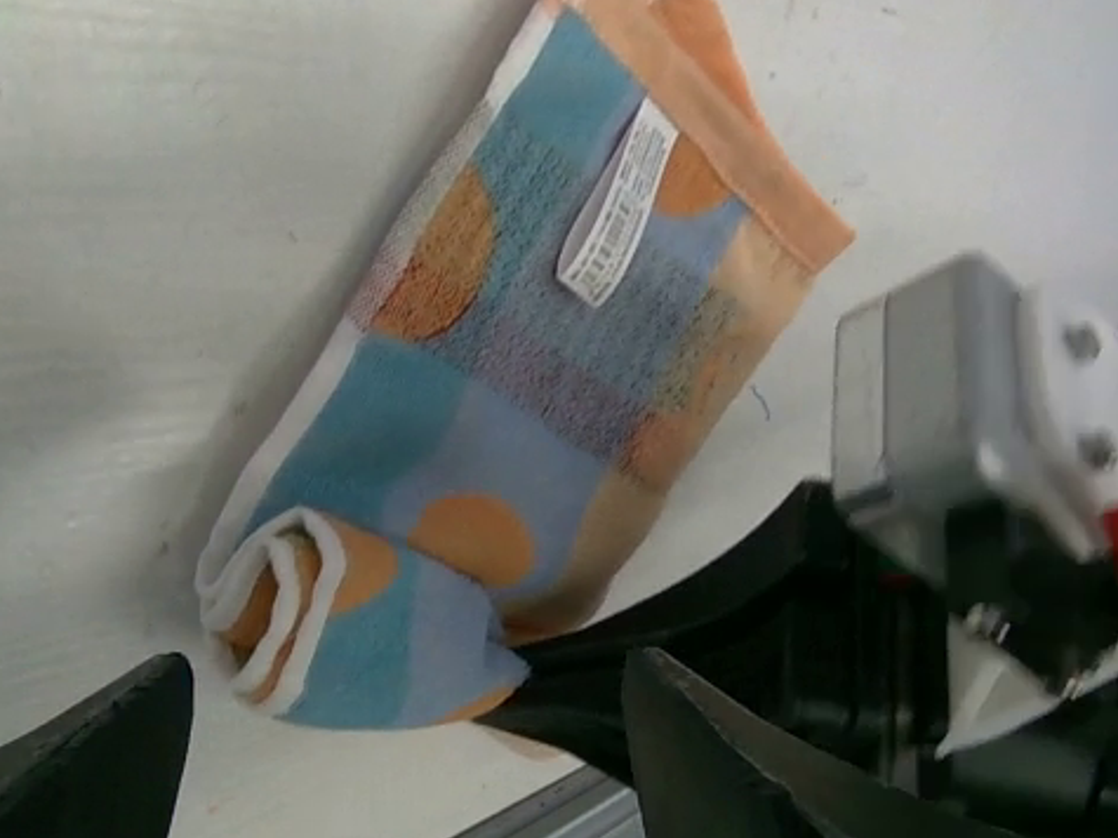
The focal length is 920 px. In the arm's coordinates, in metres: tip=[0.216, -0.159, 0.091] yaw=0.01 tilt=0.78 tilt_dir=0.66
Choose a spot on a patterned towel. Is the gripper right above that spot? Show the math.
Patterned towel: pixel (610, 245)
Where the gripper would land: (191, 498)
Offset right in the picture ≈ 0.110 m
Offset up in the picture ≈ 0.051 m
Picture right, in the arm's axes = (cos(yaw), sin(yaw)) = (cos(0.01), sin(0.01)) = (1.000, 0.010)
Picture up, in the arm's axes = (-sin(yaw), cos(yaw)) = (-0.010, 1.000)
Move = offset right × picture right + offset up × picture up = 0.110 × (1.000, 0.010) + 0.051 × (-0.010, 1.000) = (0.109, 0.052) m
Target = tip + move = (0.216, -0.159) + (0.109, 0.052) = (0.325, -0.107) m
Distance to move = √(0.109² + 0.052²) = 0.121 m
Lined up (within 0.02 m)? 0.121 ≥ 0.02, so no
